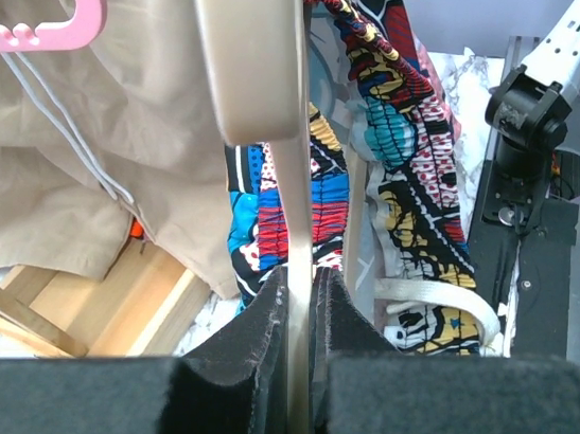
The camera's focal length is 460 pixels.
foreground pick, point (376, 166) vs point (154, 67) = Point (376, 166).
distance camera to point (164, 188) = 58 centimetres.
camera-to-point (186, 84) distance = 43 centimetres.
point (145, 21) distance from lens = 40 centimetres.
